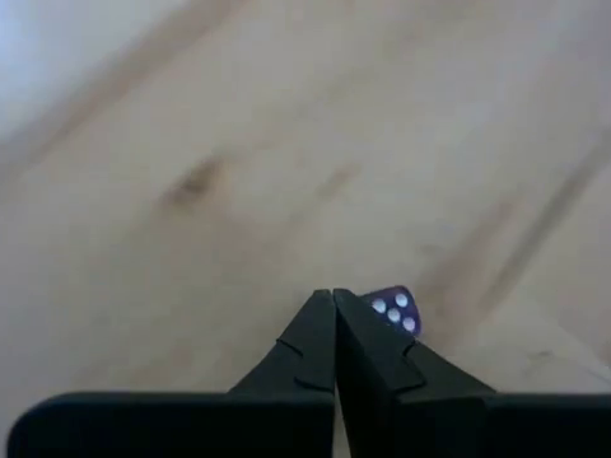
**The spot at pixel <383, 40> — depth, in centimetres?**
13.3cm

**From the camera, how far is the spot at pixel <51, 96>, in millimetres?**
115mm

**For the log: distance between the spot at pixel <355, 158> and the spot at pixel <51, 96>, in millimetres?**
89mm

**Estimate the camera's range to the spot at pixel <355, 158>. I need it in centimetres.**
12.1cm

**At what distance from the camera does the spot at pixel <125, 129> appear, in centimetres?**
11.5cm

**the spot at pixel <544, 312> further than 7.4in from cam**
Nope

